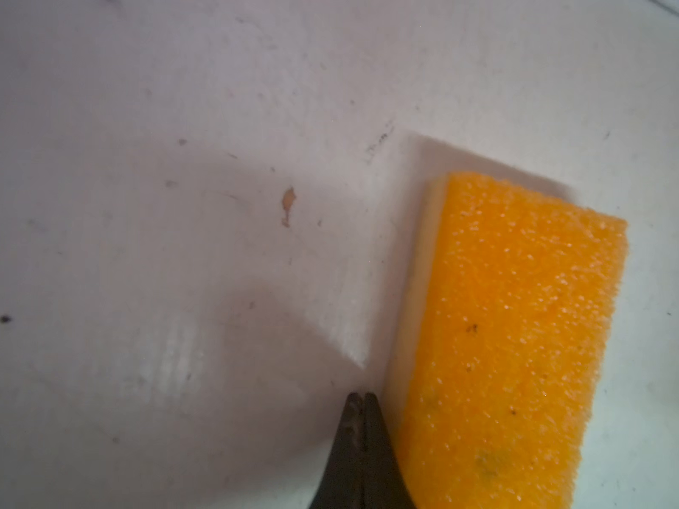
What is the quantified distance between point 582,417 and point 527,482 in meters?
0.027

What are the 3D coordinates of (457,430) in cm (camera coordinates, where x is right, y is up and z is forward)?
(3.5, -4.9, 8.3)

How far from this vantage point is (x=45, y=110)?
7.4 centimetres

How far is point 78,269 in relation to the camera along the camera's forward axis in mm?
80

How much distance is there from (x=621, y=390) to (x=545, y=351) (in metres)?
0.077

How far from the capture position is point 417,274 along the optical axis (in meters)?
0.091

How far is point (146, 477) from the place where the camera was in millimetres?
89

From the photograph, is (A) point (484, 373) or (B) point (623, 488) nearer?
(A) point (484, 373)

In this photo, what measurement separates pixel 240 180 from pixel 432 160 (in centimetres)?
6.1

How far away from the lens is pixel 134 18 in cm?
7.5

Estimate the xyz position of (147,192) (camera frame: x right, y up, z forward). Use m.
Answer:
(-0.051, 0.016, 0.080)

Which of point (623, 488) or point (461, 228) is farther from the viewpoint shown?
point (623, 488)

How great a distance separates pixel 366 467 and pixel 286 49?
0.103m

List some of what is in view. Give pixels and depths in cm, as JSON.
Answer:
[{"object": "orange sponge", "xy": [510, 335], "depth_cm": 8.4}]

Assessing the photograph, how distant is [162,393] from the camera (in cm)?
8.7

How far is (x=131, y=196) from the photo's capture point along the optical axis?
3.13 inches

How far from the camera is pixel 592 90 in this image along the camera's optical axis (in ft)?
0.331
